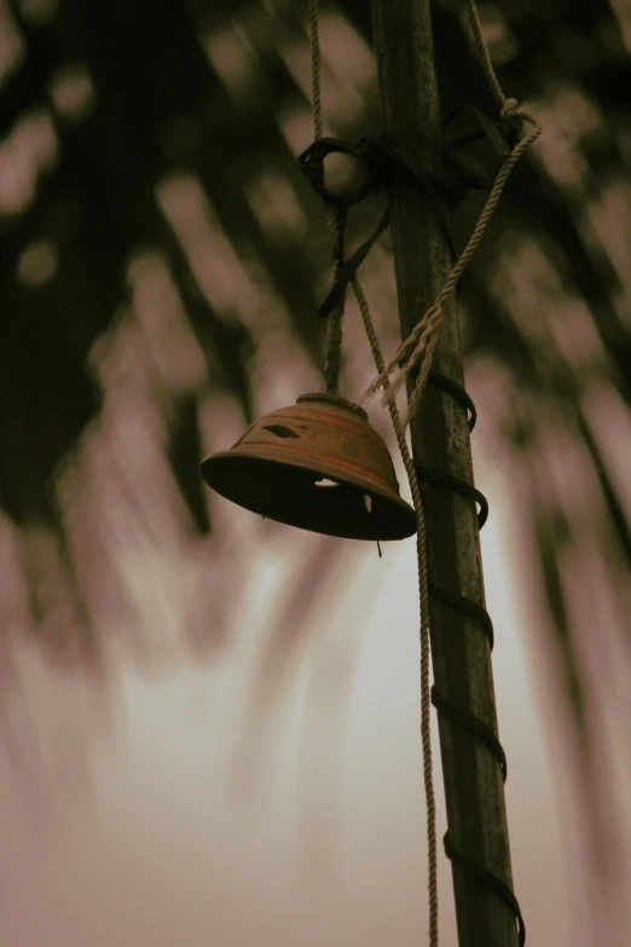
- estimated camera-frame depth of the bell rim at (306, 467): 1044 mm
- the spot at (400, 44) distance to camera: 1151 mm
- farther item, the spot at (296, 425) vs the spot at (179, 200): the spot at (179, 200)
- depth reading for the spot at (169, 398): 1407 mm
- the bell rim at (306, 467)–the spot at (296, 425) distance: 48 mm
